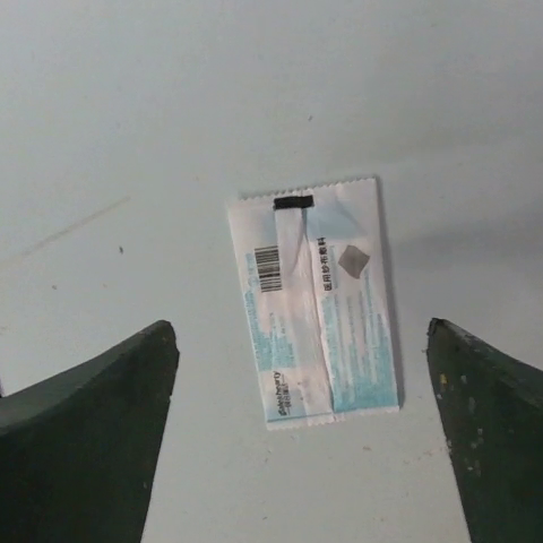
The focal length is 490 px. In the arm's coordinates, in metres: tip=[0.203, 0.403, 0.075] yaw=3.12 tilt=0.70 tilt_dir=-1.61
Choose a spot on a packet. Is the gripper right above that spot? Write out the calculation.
Packet: pixel (307, 236)
Spot straight below the gripper: (299, 290)
Offset right in the picture ~ 0.003 m
Offset up in the picture ~ 0.023 m
Picture right, in the arm's axes = (cos(yaw), sin(yaw)) = (cos(3.12), sin(3.12)) = (-1.000, 0.022)
Picture up, in the arm's axes = (-sin(yaw), cos(yaw)) = (-0.022, -1.000)
Move = offset right * picture right + offset up * picture up = 0.003 * (-1.000, 0.022) + 0.023 * (-0.022, -1.000) = (-0.004, -0.023) m
New position = tip + move = (0.203, 0.403) + (-0.004, -0.023) = (0.199, 0.380) m
Length of the move = sqrt((-0.004)**2 + (-0.023)**2) = 0.023 m
Lined up (within 0.02 m)? 0.023 >= 0.02, so no
